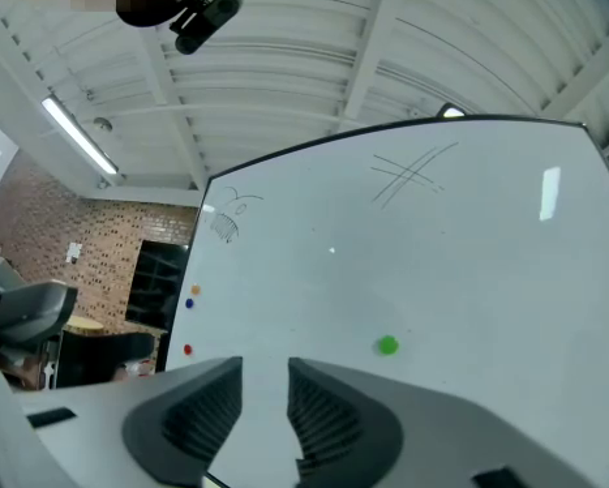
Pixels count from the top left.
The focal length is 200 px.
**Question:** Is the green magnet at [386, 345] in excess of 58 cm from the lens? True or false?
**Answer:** false

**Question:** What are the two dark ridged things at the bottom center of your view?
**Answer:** They are the fingers of my gripper.

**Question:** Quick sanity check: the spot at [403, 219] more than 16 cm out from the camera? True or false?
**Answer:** true

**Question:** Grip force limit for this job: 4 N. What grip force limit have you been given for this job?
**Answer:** 4 N.

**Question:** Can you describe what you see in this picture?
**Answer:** I see a large whiteboard with some marker scribbles and a few small colored round objects on it, with a white ceiling above, a brick wall to the left and my gripper's dark fingers at the bottom.

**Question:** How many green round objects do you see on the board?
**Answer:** Just one.

